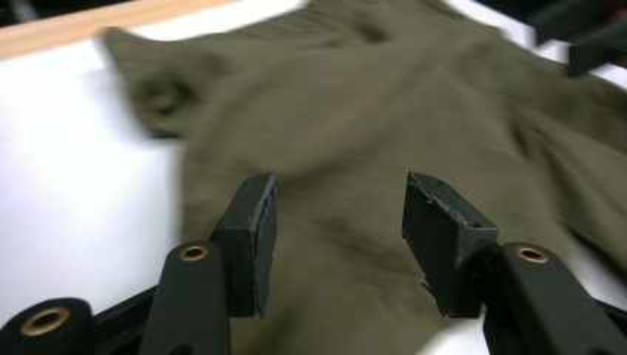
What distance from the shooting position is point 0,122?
21.6 cm

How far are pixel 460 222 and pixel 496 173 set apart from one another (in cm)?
18.3

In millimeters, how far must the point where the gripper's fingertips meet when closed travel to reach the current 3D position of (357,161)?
98

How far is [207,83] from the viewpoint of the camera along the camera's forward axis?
0.236m

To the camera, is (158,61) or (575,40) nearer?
(575,40)

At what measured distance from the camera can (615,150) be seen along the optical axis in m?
0.275

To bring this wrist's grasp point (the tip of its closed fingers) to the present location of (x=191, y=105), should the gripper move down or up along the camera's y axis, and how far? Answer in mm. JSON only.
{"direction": "up", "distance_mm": 61}

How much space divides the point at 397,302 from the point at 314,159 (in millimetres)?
94

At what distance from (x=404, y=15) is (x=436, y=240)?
1.120 ft

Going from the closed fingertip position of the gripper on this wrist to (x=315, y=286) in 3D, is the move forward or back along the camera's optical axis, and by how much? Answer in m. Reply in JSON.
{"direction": "forward", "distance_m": 0.054}

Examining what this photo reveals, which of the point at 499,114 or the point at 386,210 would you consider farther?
the point at 499,114

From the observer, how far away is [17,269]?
0.161 m

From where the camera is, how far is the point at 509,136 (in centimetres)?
26.3

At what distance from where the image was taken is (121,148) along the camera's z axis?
21.5 centimetres

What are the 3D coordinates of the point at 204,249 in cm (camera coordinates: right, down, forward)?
(-2.3, 1.5, 6.8)

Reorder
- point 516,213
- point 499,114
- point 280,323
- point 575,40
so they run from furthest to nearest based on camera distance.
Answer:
point 499,114
point 516,213
point 575,40
point 280,323

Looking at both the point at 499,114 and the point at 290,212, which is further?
the point at 499,114

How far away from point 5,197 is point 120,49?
0.127 metres

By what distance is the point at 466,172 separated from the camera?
0.224 metres

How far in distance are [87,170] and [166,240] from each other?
7.4 centimetres

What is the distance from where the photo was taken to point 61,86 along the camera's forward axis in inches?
9.59

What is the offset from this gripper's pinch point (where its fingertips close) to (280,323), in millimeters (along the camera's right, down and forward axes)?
(-26, 62, 40)

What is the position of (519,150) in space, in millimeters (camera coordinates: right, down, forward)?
(168, -22, 260)

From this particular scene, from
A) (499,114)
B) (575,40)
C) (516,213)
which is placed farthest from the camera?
(499,114)

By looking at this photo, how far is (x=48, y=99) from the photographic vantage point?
233 millimetres

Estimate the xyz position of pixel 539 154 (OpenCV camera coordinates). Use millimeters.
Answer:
(181, -19, 256)

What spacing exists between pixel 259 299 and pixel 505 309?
0.053 meters
